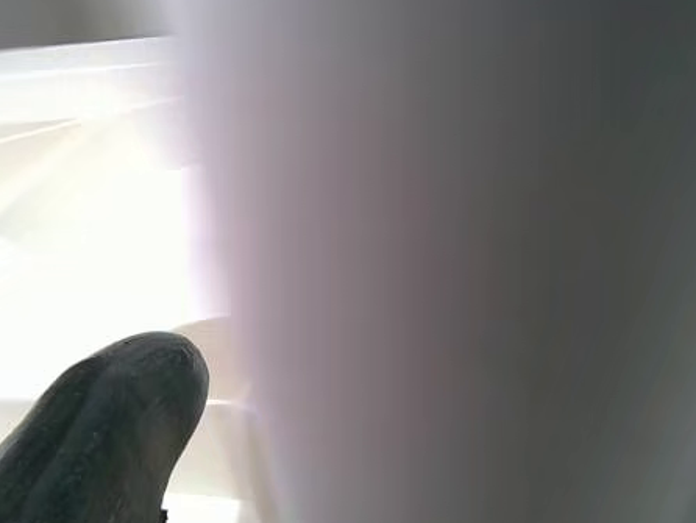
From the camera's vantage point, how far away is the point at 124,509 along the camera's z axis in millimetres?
67

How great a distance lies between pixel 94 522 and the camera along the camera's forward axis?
0.061 meters

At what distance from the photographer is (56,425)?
65 millimetres

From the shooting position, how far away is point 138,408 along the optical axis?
0.246 ft

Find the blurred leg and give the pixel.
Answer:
[454, 278]

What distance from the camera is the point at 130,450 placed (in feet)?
0.231

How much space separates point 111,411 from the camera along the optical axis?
0.230 feet

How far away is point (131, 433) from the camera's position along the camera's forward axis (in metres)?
0.072
